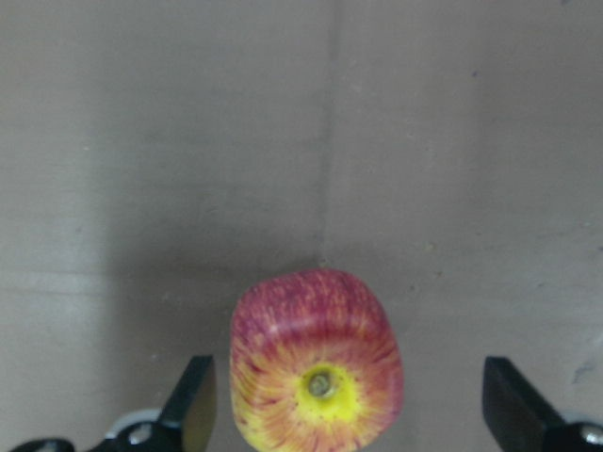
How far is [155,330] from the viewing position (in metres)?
0.20

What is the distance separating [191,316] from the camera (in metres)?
0.20

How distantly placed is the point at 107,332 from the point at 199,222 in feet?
0.22

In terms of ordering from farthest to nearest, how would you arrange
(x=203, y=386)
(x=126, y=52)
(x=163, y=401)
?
(x=163, y=401) > (x=126, y=52) > (x=203, y=386)

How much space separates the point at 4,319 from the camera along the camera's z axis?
7.75 inches

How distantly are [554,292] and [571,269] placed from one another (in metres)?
0.01

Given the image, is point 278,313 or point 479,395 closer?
point 278,313

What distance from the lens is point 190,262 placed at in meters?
0.19

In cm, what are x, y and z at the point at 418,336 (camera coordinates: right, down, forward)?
(5.0, 5.1, 20.1)

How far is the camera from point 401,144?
0.611 feet

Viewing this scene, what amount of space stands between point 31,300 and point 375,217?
0.515ft

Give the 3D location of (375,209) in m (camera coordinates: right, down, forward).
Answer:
(0.028, -0.007, 0.191)

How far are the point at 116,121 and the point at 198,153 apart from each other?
36 millimetres

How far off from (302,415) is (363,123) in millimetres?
115

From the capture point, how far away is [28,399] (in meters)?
0.20

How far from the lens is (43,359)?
0.20 metres

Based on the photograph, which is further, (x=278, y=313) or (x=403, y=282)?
(x=403, y=282)

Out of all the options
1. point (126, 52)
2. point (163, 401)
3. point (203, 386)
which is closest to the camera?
point (203, 386)

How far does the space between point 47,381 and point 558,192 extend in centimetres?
24.5

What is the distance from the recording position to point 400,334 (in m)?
0.20

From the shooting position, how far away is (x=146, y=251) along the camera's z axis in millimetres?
193

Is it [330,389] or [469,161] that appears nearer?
[330,389]

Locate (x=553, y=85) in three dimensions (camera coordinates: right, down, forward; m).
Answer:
(0.102, -0.059, 0.183)
